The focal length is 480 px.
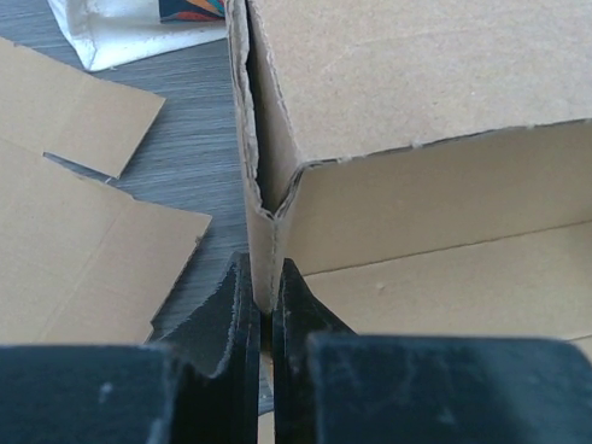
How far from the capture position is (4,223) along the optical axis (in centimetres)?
25.0

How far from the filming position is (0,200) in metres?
0.256

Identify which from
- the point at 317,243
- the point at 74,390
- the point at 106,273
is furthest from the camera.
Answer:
the point at 106,273

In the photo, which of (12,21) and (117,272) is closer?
(117,272)

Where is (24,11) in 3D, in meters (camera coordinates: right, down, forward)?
(-0.189, -0.146, 0.315)

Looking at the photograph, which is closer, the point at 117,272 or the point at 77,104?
the point at 117,272

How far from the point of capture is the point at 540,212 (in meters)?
0.241

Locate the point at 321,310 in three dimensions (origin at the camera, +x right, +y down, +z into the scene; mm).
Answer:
(5, 18, 100)

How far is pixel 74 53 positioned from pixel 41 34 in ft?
0.101

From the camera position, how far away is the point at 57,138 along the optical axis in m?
0.272

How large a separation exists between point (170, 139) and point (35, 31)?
0.132 m

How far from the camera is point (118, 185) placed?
26.5 centimetres

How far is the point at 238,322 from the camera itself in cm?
9.2

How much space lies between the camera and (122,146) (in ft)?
0.881

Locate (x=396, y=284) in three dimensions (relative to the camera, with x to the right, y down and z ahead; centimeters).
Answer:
(5.0, 3.1, 24.1)

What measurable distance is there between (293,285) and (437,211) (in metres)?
0.119

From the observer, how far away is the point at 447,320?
0.772 ft

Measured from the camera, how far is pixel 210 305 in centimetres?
10.2

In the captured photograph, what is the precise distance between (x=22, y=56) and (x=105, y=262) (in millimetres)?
159

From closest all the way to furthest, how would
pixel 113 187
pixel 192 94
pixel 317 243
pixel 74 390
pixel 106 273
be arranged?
pixel 74 390, pixel 317 243, pixel 106 273, pixel 113 187, pixel 192 94

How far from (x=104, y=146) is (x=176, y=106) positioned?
5.1 cm

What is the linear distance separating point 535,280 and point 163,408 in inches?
9.93

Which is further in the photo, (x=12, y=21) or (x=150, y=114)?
(x=12, y=21)
